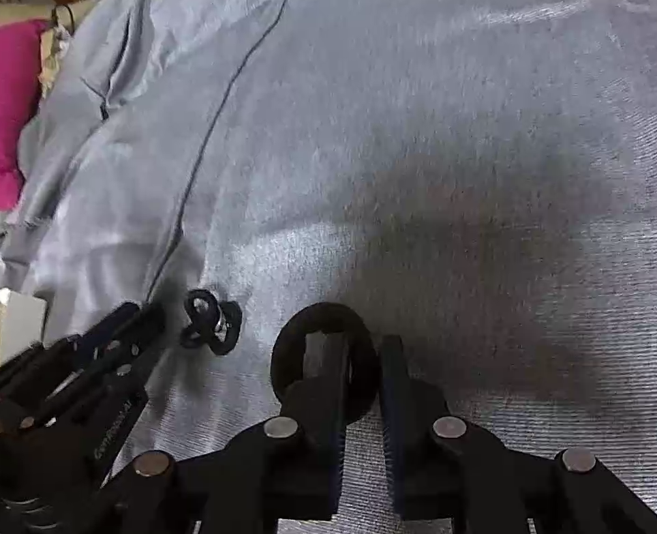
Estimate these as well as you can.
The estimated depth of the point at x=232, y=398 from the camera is 182 mm.
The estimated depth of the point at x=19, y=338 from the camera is 299 mm.
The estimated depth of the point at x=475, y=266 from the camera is 133 mm.
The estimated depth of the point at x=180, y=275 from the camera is 238 mm.
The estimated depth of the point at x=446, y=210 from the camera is 148 mm.
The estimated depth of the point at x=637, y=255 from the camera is 100 mm.
